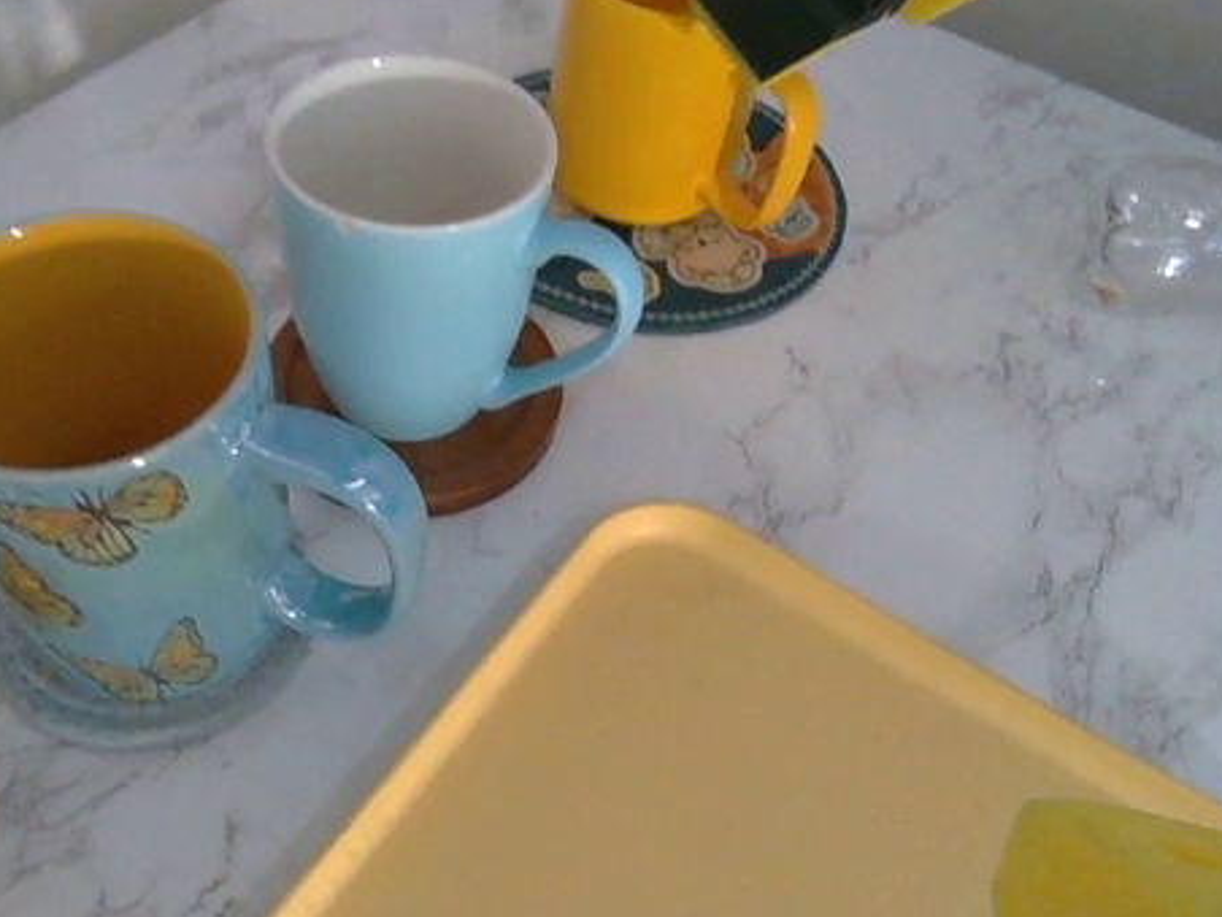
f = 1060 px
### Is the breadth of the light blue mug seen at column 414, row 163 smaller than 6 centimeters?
No.

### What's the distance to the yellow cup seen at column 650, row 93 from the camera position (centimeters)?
38.6 centimeters.

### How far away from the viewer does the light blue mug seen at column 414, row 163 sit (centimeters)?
33.7 centimeters.

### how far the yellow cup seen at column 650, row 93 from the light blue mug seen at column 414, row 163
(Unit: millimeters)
107 millimeters.

